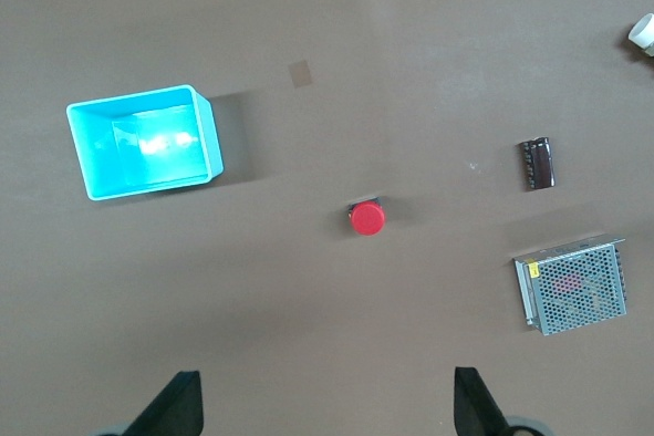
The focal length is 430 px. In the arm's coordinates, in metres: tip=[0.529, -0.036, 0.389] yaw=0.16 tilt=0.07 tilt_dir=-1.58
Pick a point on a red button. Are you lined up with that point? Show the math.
Red button: at (366, 218)
Going straight down, the gripper lands at: (352, 225)
Gap right in the image ≈ 0.017 m
Gap up in the image ≈ 0.007 m
Image right, in the arm's axes = (cos(yaw), sin(yaw)) = (cos(0.16), sin(0.16)) = (0.987, 0.159)
Image up, in the arm's axes = (-sin(yaw), cos(yaw)) = (-0.159, 0.987)
Move = gap right × image right + gap up × image up = 0.017 × (0.987, 0.159) + 0.007 × (-0.159, 0.987) = (0.016, 0.010) m
Goal = tip + move = (0.529, -0.036) + (0.016, 0.010) = (0.545, -0.026) m
Length of the move = √(0.016² + 0.010²) = 0.019 m
Lined up (within 0.02 m)? 0.019 < 0.02, so yes
